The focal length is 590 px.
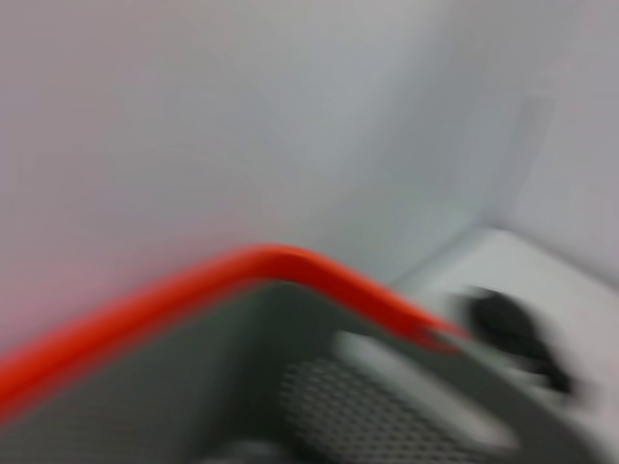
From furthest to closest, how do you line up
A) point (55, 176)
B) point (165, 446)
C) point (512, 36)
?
point (512, 36)
point (165, 446)
point (55, 176)

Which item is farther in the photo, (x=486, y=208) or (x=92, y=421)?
(x=486, y=208)

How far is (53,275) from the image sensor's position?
0.29 m

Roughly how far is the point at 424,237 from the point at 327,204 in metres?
0.28

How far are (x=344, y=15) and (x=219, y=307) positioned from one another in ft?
0.67

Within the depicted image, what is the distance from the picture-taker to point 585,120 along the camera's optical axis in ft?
2.64

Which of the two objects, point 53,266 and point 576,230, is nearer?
point 53,266

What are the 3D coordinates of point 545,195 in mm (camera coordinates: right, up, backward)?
(356, 59, -871)

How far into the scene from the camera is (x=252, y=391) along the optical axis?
17.92 inches

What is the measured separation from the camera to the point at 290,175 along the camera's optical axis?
417 millimetres

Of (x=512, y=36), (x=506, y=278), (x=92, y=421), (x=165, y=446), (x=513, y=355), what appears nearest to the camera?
(x=92, y=421)

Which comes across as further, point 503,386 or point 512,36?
point 512,36

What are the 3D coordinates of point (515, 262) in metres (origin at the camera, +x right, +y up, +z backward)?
(0.299, -0.038, -0.833)

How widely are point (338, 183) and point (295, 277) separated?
109 millimetres

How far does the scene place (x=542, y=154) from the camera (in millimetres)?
855

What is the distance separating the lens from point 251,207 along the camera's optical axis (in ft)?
1.31

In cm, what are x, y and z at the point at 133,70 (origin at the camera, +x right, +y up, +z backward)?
(-7.8, 7.6, -27.3)

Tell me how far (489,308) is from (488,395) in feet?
0.69

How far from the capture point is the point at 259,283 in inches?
15.90

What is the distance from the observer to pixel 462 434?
0.39 m

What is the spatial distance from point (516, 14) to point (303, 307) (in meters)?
0.40

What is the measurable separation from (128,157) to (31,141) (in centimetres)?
5.0

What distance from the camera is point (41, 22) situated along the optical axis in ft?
0.76
